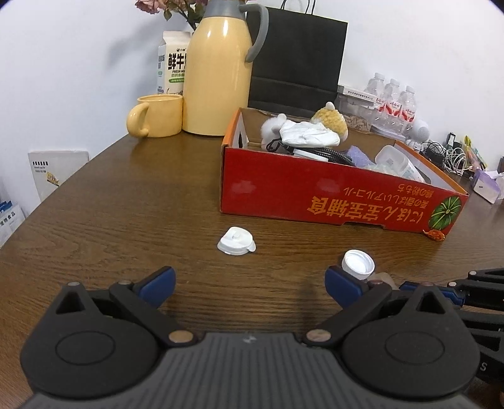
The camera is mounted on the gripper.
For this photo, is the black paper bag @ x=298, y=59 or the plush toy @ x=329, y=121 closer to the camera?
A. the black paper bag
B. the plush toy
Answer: B
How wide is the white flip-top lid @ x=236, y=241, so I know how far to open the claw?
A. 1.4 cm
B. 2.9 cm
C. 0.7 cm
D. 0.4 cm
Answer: B
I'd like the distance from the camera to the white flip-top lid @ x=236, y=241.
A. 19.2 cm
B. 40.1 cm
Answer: A
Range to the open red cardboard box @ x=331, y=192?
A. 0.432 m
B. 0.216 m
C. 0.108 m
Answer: B
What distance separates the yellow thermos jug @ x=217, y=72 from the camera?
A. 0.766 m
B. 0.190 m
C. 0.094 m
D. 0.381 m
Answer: D
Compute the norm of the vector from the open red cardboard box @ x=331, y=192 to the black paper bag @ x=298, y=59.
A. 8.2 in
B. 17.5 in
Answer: B
